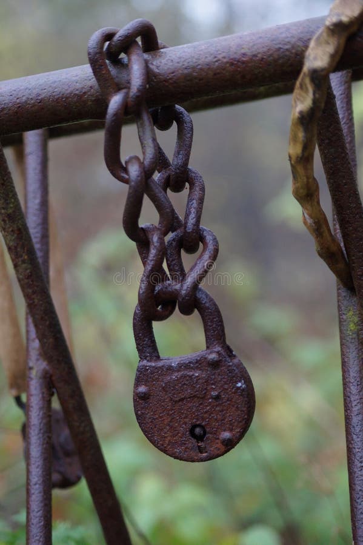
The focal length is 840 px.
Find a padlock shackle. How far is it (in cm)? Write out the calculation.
Position in the image: (200, 306)
Edge pixels: (134, 330), (220, 312)
Size in pixels = √((220 - 134)² + (330 - 312)²) = 88 px
Real size ≈ 4.5 cm
Depth = focal length · real size / size in pixels = 840 · 4.5 / 88 = 43.0 cm
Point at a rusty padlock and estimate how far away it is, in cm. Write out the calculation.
Position in the image: (193, 391)
Edge pixels: (172, 288), (203, 460)
Size in pixels = √((203 - 172)² + (460 - 288)²) = 175 px
Real size ≈ 9.0 cm
Depth = focal length · real size / size in pixels = 840 · 9.0 / 175 = 43.2 cm
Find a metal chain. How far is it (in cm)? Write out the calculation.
Position in the image: (144, 181)
Edge pixels: (117, 29), (185, 312)
Size in pixels = √((185 - 117)² + (312 - 29)²) = 291 px
Real size ≈ 14.2 cm
Depth = focal length · real size / size in pixels = 840 · 14.2 / 291 = 41.0 cm
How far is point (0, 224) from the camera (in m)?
0.47
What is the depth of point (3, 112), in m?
0.43
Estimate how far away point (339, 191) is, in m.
0.43
